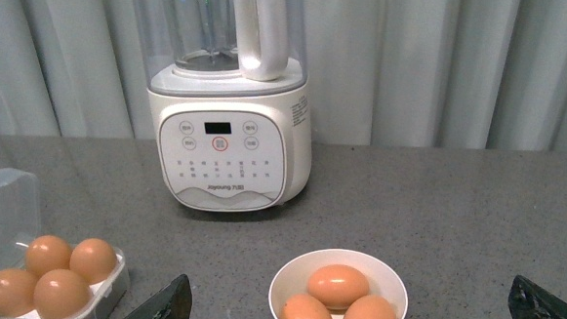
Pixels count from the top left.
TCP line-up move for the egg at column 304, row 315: 0.5 inches to the left / 6.8 inches down
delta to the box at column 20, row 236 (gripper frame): 12.6 inches to the left / 6.8 inches down / 10.3 inches forward
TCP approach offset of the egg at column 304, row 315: 6.0 inches
